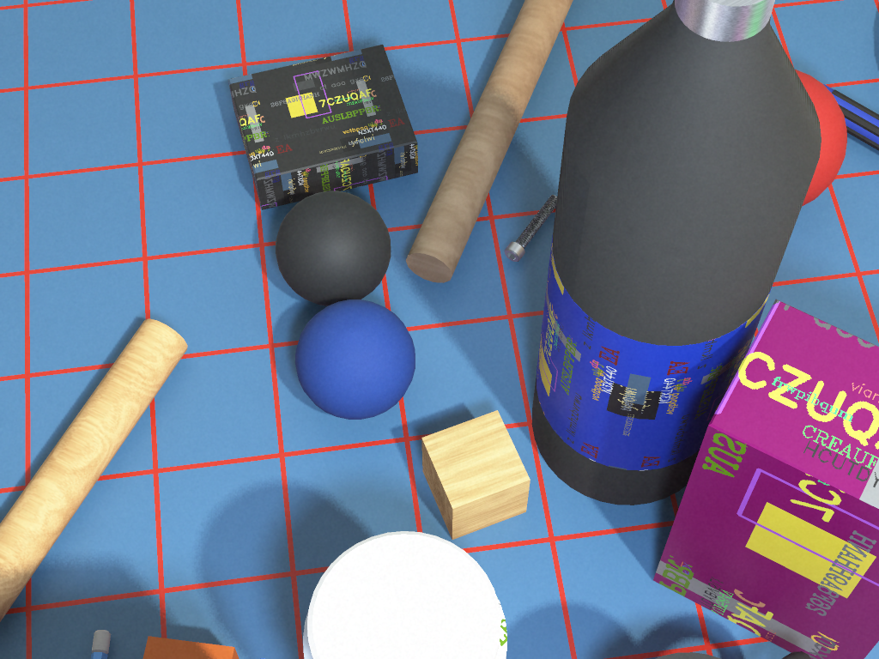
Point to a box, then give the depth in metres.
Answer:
[324,126], 0.772 metres

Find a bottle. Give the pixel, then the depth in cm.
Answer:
[666,242], 50.3 cm

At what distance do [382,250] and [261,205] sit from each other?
0.089 metres

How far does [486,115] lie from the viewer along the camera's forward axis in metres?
0.778

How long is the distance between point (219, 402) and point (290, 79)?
7.10 inches

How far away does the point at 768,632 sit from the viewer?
0.658 meters

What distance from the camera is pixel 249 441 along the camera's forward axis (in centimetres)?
71.5

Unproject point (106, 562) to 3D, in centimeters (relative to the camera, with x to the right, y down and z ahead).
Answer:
(-15.3, 10.7, 68.5)

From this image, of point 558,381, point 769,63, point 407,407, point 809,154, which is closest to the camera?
point 769,63

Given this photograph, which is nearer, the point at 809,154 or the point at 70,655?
the point at 809,154

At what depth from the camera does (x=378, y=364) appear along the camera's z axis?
0.679 metres

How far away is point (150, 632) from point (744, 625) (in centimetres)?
26.5

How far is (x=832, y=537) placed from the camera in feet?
1.826

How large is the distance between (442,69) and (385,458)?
237 millimetres

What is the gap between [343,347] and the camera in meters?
0.677

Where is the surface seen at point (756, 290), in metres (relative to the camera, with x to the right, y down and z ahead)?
(0.116, -0.014, 0.548)

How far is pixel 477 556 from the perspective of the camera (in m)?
0.686

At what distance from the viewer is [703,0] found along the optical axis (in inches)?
17.48

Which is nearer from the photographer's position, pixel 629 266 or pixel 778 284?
pixel 629 266
